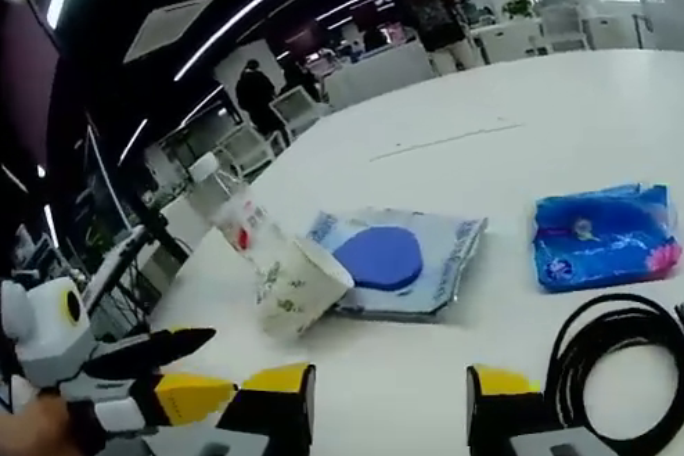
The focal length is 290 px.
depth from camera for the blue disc 28.5 centimeters.
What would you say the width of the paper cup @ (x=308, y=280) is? 5.8 centimeters.
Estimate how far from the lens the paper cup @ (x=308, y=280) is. 22.6 centimeters.
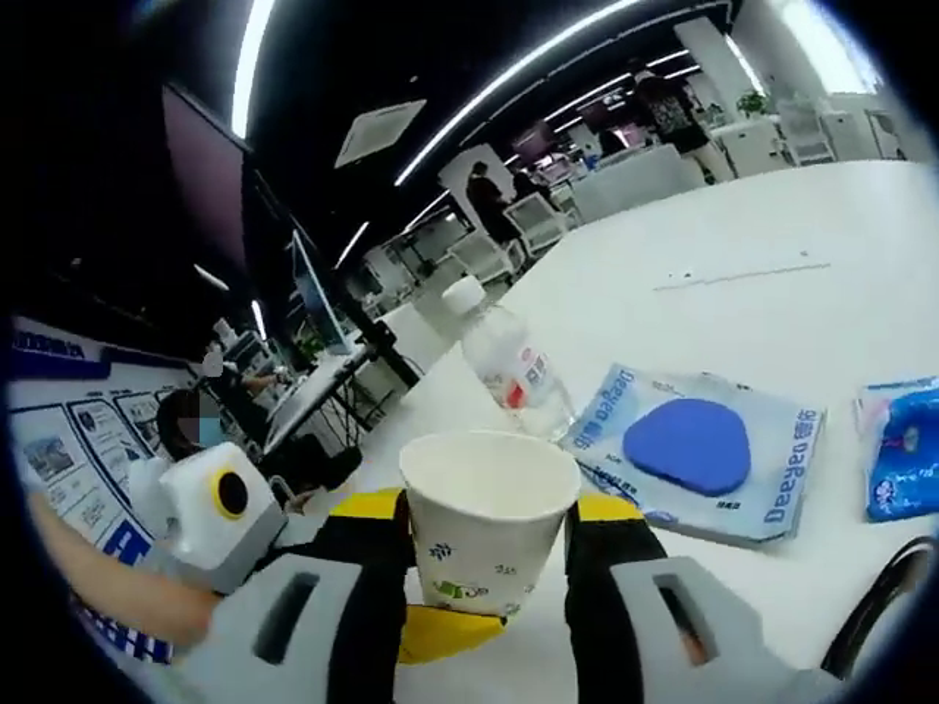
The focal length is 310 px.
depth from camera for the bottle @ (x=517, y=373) 24.6 centimeters.
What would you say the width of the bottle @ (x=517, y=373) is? 5.1 centimeters.
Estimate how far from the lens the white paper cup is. 8.1 centimeters.
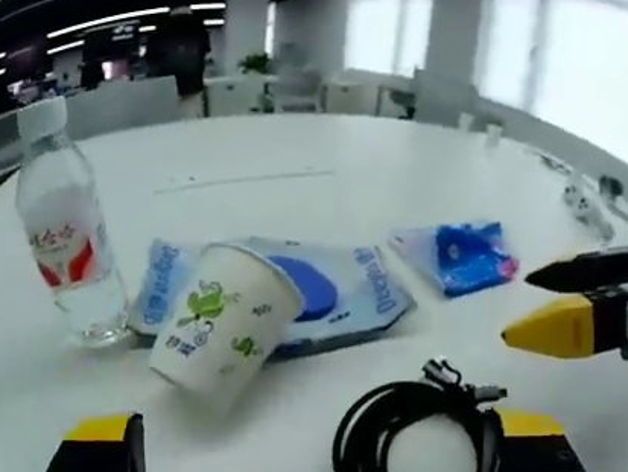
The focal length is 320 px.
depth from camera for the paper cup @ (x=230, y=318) 16.4 centimeters.
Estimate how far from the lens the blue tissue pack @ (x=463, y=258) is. 32.4 centimeters.
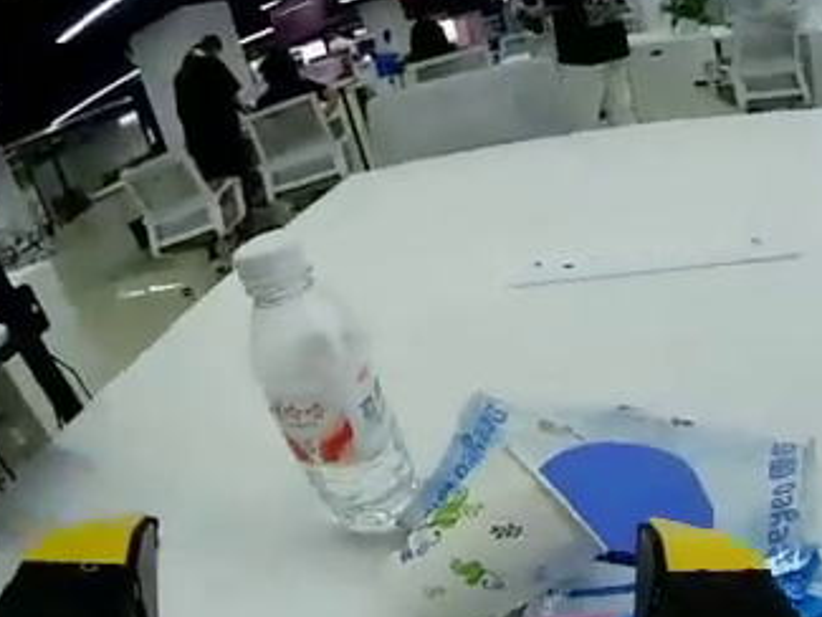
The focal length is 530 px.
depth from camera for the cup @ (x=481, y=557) 18.8 centimeters.
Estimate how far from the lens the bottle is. 24.4 centimeters.
